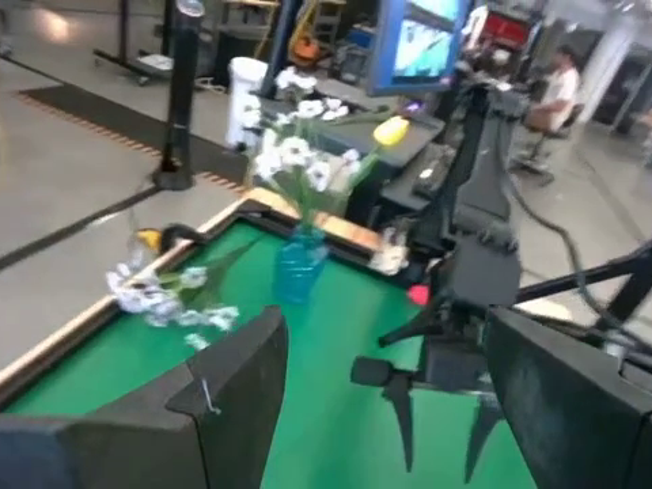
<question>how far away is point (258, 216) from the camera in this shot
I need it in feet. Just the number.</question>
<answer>3.0</answer>
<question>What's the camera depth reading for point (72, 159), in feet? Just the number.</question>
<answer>8.4</answer>
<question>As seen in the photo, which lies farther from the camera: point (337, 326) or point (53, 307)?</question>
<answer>point (53, 307)</answer>
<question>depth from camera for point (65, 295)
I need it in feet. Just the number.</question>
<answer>5.7</answer>
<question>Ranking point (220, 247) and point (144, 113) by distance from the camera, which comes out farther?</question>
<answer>point (144, 113)</answer>
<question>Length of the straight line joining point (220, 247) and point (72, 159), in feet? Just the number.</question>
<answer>7.2</answer>
